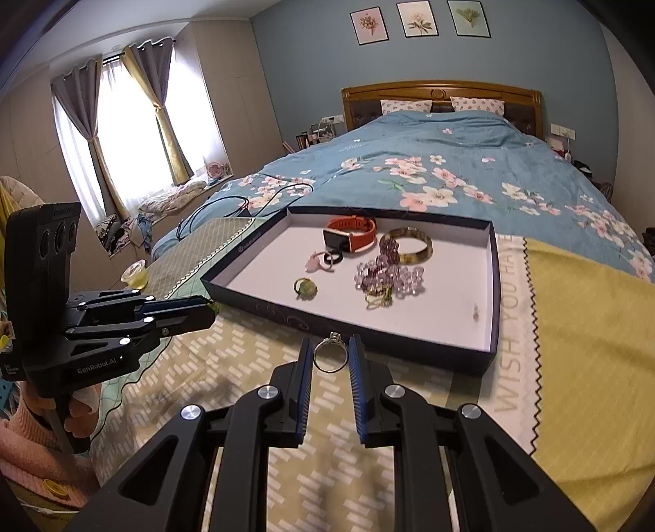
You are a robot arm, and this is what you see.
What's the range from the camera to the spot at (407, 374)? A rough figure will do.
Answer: Approx. 17 cm
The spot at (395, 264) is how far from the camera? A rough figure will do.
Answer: Approx. 26 cm
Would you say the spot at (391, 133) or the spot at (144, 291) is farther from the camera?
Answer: The spot at (391, 133)
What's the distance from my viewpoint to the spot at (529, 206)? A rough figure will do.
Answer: Approx. 49 cm
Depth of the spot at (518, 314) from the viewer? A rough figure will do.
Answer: Approx. 18 cm
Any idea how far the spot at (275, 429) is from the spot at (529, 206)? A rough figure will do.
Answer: Approx. 74 cm
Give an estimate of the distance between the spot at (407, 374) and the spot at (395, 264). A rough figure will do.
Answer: Approx. 12 cm
